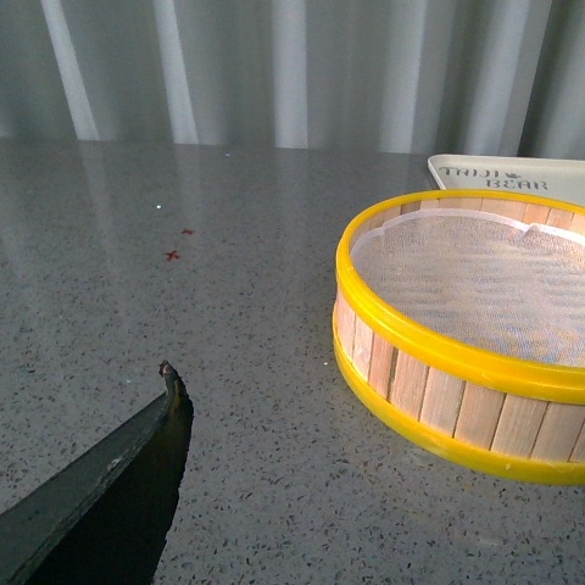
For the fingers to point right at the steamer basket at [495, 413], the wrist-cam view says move down.
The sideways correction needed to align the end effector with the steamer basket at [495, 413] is 6 centimetres right.
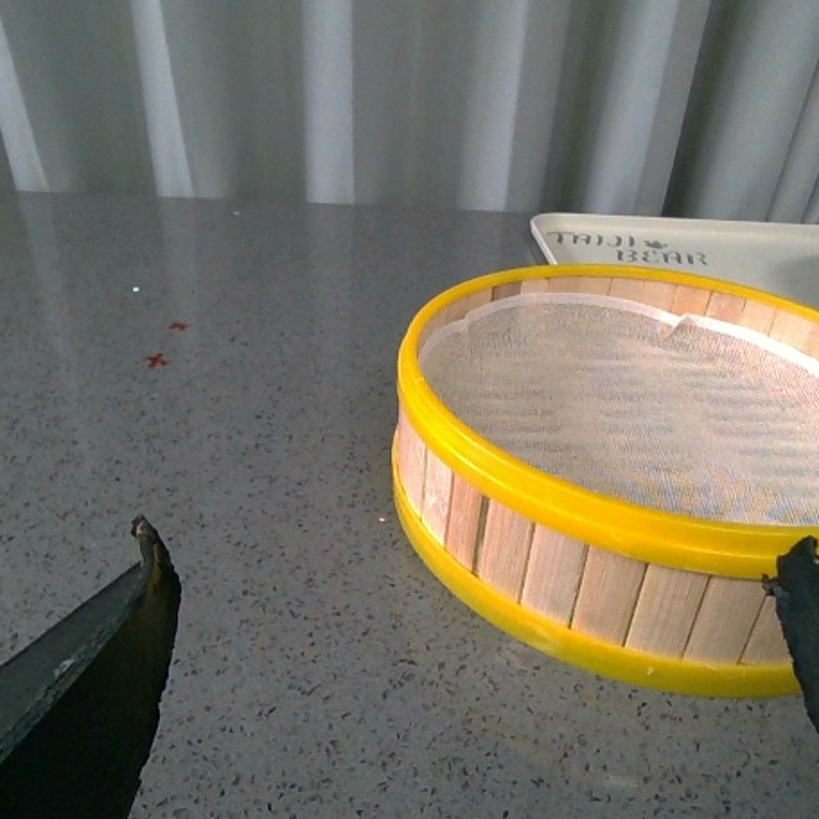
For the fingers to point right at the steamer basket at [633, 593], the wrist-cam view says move down.
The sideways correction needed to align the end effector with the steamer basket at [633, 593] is 6 centimetres right.
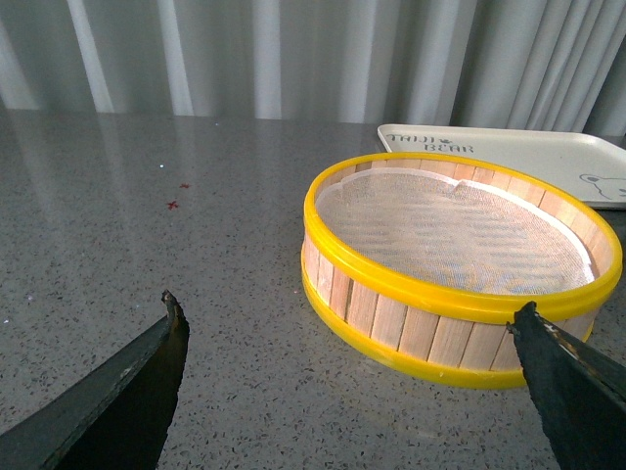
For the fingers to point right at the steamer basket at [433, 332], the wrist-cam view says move down.
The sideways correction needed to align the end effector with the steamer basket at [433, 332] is 6 centimetres right.
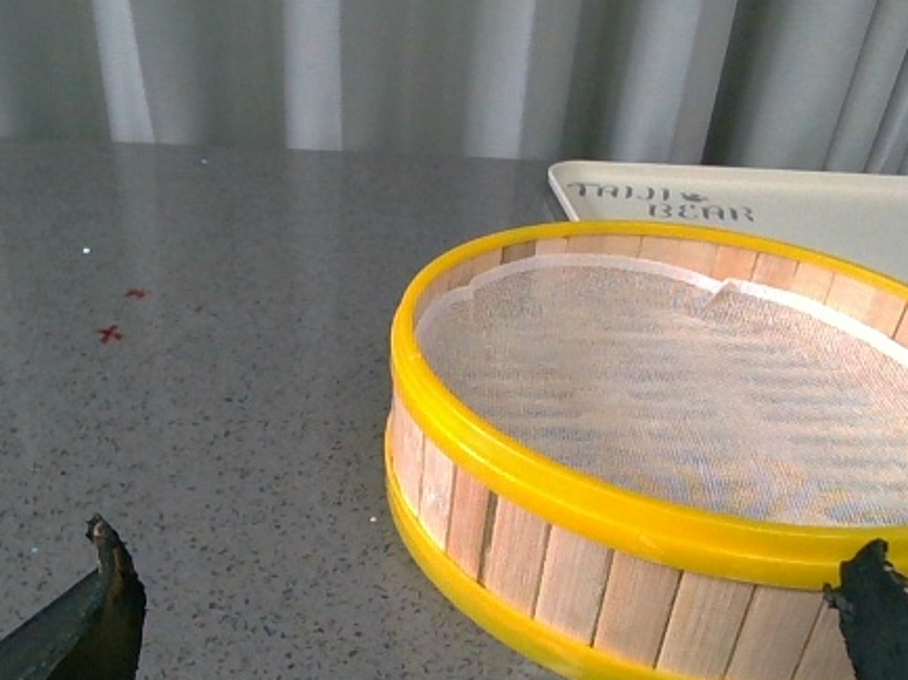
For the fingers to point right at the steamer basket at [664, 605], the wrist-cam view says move down.
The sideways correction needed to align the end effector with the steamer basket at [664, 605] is 6 centimetres right.
